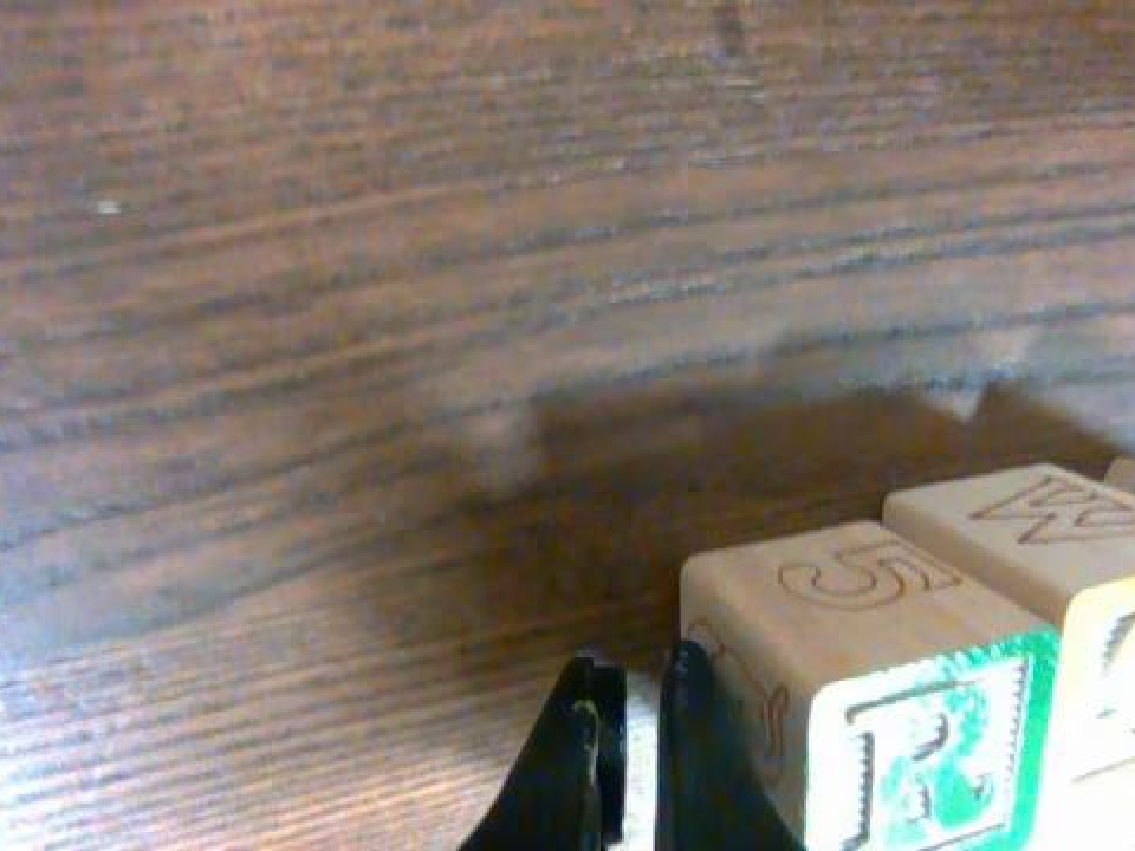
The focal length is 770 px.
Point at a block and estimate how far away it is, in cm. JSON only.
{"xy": [883, 660], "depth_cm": 7.3}
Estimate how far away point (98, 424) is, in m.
0.074
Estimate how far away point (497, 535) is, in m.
0.090
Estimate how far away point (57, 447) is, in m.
0.074
